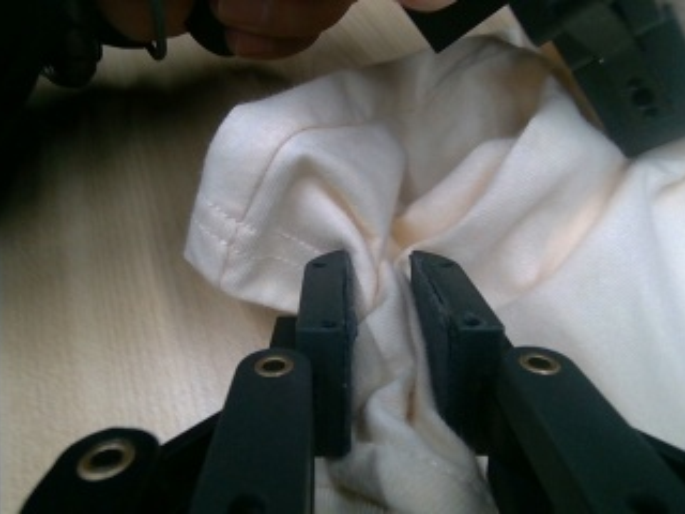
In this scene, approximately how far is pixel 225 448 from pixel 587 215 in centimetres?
9.8

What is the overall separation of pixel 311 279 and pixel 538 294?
0.171ft

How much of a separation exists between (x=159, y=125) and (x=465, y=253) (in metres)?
0.13

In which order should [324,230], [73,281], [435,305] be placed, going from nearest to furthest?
[435,305] → [324,230] → [73,281]

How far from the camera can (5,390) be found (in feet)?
0.41

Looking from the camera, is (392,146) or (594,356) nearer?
(594,356)

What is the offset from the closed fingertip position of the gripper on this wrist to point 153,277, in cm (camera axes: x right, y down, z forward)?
(-6.3, -0.1, 2.2)

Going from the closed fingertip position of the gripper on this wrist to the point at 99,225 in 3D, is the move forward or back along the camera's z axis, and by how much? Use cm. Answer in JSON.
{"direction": "forward", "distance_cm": 4.0}

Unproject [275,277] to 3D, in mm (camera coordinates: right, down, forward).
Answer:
(-15, 4, 103)

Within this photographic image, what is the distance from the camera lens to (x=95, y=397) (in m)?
0.12

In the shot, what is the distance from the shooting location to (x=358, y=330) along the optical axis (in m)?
0.09

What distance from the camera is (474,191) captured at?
11.4cm

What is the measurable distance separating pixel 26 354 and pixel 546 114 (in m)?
0.15

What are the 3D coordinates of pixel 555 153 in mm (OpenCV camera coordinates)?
(48, -23, 105)

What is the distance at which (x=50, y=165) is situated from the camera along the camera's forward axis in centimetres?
16.6

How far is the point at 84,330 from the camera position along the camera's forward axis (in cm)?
13.4

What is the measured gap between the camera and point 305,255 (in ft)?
0.34

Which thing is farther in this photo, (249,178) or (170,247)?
(170,247)

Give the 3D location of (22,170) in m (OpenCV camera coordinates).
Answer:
(-0.116, -0.031, 0.166)

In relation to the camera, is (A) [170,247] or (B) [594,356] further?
(A) [170,247]

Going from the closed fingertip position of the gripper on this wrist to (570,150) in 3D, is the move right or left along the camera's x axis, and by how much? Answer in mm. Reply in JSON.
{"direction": "right", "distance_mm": 44}

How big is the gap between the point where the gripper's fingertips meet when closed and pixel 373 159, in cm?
3.1

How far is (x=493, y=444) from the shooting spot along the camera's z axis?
73 millimetres

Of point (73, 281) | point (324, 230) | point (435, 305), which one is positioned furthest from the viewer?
point (73, 281)

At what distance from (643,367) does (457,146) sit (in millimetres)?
67

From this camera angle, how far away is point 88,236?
151 mm

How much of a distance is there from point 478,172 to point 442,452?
6.7cm
